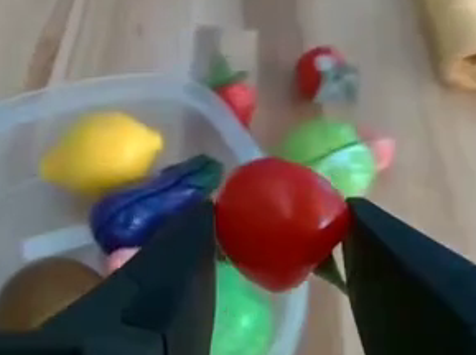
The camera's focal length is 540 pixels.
Reading across the image the way English is read, which one comes earlier, the yellow lemon or the small round red toy tomato at (282, 212)?
the yellow lemon
If two balls were rolled at equal speed straight from the camera, one to the purple eggplant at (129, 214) and one to the small round red toy tomato at (282, 212), which object would be hit first, the small round red toy tomato at (282, 212) or the purple eggplant?
the small round red toy tomato
Suppose the robot spins its wrist half a turn around the camera's viewing axis. Would the small round red toy tomato at (282, 212) then appear left or right of the yellow lemon?
left
If a lidar swept both from the same distance, which of the yellow lemon or the small round red toy tomato at (282, 212) would it hit with fewer beams?
the small round red toy tomato
Which would you need a bigger bag to carry, the small round red toy tomato at (282, 212) or the yellow lemon?
the yellow lemon
With view-space z negative in front of the camera, would the purple eggplant or the small round red toy tomato at (282, 212) have a z of greater magnitude? Answer the purple eggplant or the small round red toy tomato at (282, 212).
the purple eggplant
